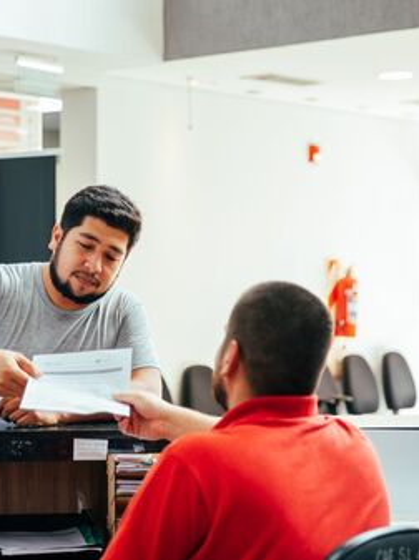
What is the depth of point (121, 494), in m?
2.955
